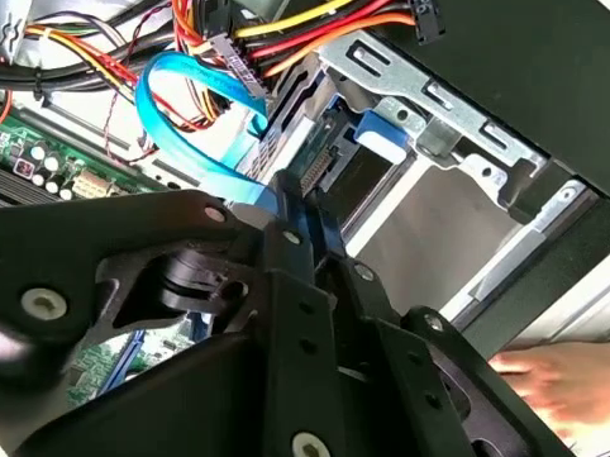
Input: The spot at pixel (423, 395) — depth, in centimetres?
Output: around 8.5 centimetres
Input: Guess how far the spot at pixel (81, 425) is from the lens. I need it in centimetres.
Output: around 6.0 centimetres
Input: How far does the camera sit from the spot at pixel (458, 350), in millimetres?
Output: around 117 millimetres
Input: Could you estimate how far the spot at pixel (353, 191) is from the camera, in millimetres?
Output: around 174 millimetres
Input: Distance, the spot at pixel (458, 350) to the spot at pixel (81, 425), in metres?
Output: around 0.085 metres
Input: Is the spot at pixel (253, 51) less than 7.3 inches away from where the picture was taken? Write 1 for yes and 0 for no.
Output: 1
